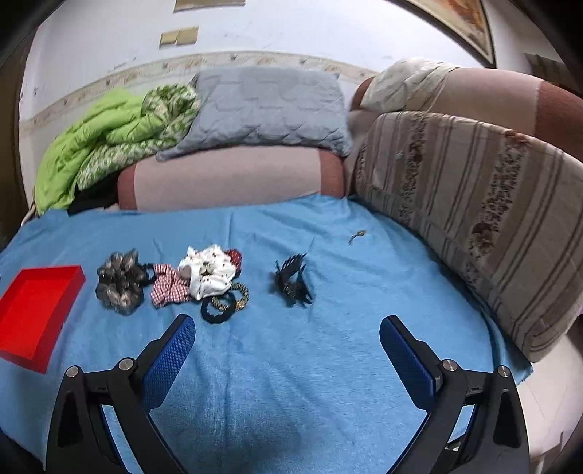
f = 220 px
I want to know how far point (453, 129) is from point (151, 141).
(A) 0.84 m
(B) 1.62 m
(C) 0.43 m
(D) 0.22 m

A

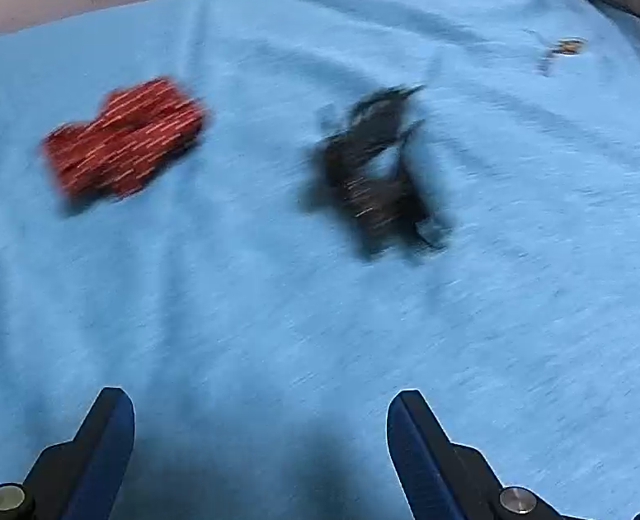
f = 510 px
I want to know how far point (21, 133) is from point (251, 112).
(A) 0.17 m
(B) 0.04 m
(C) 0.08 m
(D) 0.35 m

A

